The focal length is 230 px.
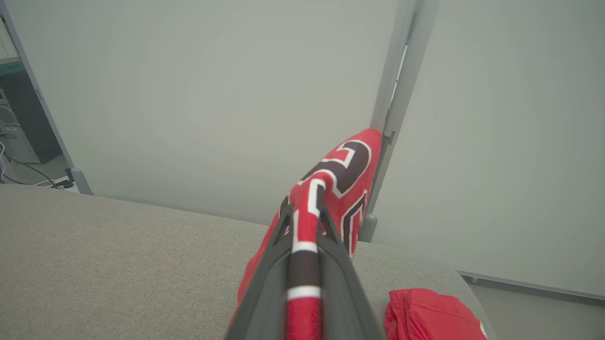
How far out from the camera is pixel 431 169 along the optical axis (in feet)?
1.922

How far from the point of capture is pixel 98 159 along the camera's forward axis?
2.444ft

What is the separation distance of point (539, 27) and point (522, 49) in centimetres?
4.1

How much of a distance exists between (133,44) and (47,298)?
574 millimetres

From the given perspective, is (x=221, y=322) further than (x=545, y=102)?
No

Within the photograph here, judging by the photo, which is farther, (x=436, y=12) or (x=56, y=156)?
(x=56, y=156)

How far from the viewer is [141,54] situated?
0.567m

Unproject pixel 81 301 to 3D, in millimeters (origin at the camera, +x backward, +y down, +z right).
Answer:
(-290, 145, -287)

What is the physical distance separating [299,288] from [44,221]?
595 millimetres

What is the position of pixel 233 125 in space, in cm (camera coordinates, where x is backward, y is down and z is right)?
(-62.1, -17.1, -18.3)

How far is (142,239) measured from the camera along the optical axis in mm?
399

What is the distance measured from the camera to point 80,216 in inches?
17.41

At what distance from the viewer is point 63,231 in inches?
15.62

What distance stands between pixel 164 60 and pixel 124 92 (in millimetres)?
171

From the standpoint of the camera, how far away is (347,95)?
1.758 feet

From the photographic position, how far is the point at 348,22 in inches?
18.38

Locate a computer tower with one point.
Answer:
(21, 113)
